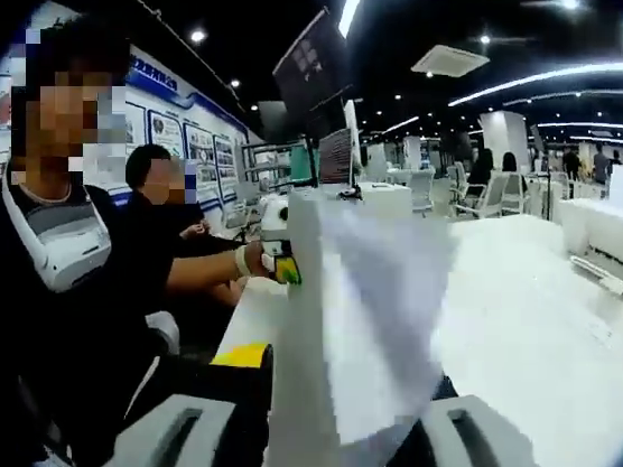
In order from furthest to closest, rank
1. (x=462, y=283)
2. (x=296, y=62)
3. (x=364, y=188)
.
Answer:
(x=364, y=188)
(x=296, y=62)
(x=462, y=283)

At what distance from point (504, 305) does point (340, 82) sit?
2.733ft

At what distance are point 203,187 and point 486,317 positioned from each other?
319.6 centimetres

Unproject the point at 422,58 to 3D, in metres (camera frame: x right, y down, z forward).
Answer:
(1.447, -2.370, 2.246)

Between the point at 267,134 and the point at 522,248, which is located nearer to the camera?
the point at 522,248

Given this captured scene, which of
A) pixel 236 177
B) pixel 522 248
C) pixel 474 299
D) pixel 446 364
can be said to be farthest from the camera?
pixel 236 177

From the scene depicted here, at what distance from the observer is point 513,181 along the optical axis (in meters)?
1.933

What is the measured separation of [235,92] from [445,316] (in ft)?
15.858

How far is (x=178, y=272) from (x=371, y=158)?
4.089m

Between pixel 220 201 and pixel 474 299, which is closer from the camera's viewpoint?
pixel 474 299

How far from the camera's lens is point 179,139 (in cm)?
225.8

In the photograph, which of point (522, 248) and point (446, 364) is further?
point (522, 248)

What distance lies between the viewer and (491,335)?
24.3cm

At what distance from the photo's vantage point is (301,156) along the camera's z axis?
1.731m

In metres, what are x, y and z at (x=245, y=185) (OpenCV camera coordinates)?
(-1.327, -0.974, 4.576)

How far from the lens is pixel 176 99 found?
84.01 inches

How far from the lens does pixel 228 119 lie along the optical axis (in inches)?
162.07

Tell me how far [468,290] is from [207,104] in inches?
158.36

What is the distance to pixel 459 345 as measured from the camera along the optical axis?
0.249 meters

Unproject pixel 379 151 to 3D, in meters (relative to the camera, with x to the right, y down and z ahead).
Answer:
(1.175, -1.445, 3.848)

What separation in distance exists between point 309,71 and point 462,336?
3.349 ft

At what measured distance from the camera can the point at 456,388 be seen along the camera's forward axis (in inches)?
7.32

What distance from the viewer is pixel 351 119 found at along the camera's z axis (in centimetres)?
335.5
